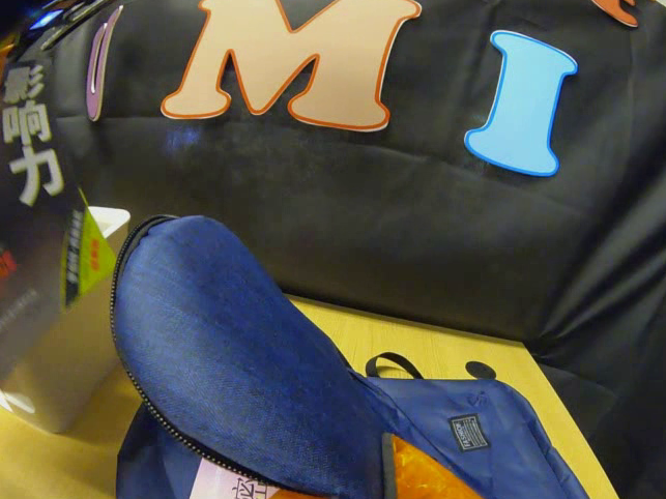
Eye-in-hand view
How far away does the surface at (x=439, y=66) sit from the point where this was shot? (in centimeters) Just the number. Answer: 44.2
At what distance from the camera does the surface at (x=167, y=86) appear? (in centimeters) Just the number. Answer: 48.7
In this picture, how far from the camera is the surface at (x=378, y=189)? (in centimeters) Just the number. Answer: 52.1
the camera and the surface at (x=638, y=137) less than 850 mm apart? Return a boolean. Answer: true
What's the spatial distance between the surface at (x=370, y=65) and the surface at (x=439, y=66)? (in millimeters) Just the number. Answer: 108
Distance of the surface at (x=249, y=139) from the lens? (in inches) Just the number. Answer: 20.5
